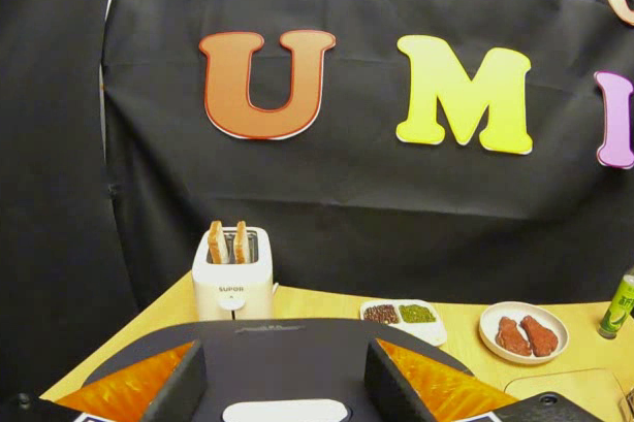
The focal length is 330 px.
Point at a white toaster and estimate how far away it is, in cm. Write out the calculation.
Location: (233, 280)
Opposite edges: (192, 275), (271, 272)
Apparent size = √((271 − 192)² + (275 − 272)²) = 79 px
Actual size ≈ 11.6 cm
Depth = focal length × actual size ÷ apparent size = 330 × 11.6 ÷ 79 = 48.5 cm
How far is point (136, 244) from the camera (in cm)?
84.4
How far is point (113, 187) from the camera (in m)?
0.775
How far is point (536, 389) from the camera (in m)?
0.333
